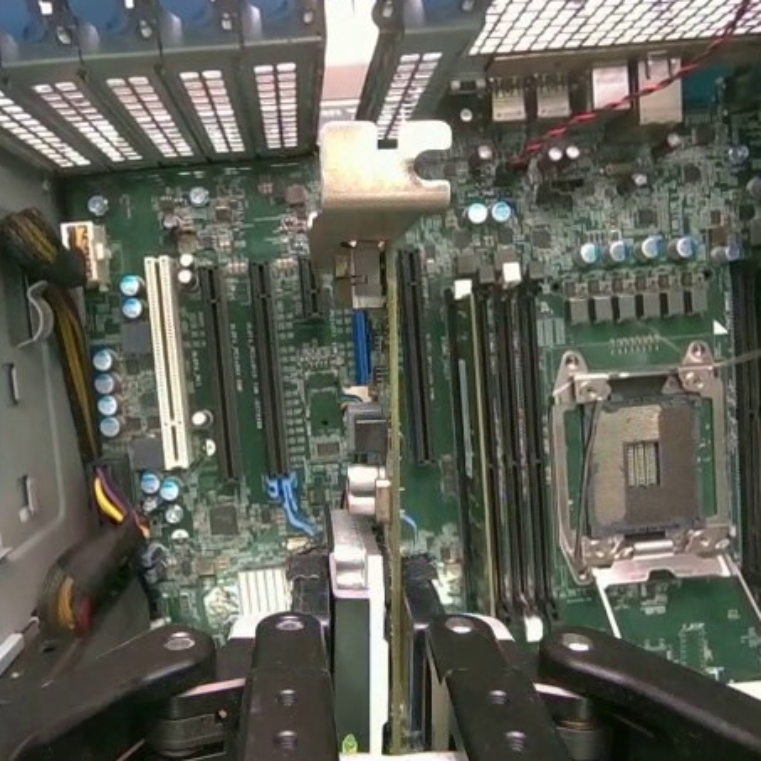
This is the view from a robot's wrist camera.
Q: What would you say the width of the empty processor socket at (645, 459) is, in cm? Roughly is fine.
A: 8 cm
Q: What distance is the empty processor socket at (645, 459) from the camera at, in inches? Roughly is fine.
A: 11 in
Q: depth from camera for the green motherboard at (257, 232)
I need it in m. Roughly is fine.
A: 0.28 m
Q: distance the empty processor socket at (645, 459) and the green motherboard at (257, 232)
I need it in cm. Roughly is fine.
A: 19 cm
